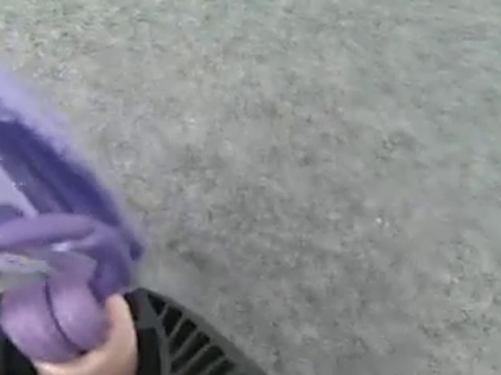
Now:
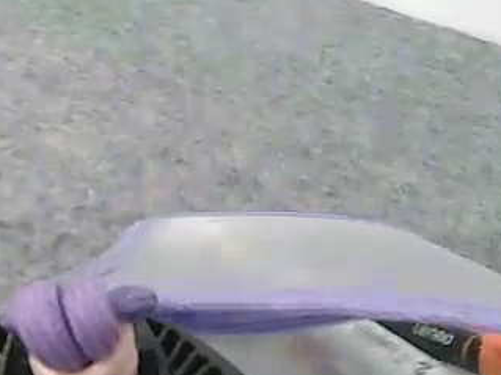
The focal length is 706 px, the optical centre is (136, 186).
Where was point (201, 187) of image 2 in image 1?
[153, 177]
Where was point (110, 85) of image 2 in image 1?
[29, 59]
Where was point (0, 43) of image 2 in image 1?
out of view
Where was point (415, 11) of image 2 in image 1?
out of view
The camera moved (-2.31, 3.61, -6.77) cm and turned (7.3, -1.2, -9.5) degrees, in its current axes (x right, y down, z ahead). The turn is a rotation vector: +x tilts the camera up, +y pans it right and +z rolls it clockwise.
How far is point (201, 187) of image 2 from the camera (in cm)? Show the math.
Match in image 1: (153, 177)
Lens distortion: small
With the camera's turn undone = (153, 177) rotated by (-7.3, 1.2, 9.5) degrees = (162, 271)
Disparity in y = 271 − 187 = 84 px
Pixels from centre = 271 − 186 = 85 px
Depth = (focal length × move down − pixels from centre × move ahead) ÷ disparity = (706 × 3.61 − 85 × (-6.77)) ÷ 84 = (2548.66 − (-575.45)) ÷ 84 = 3124.11 ÷ 84 = 37.2 cm
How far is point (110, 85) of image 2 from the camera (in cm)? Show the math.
Match in image 1: (29, 59)
Lens distortion: small
With the camera's turn undone = (29, 59) rotated by (-7.3, 1.2, 9.5) degrees = (60, 136)
Disparity in y = 136 − 85 = 51 px
Pixels from centre = 136 − 186 = -50 px
Depth = (focal length × move down − pixels from centre × move ahead) ÷ disparity = (706 × 3.61 − (-50) × (-6.77)) ÷ 51 = (2548.66 − 338.5) ÷ 51 = 2210.16 ÷ 51 = 43.3 cm
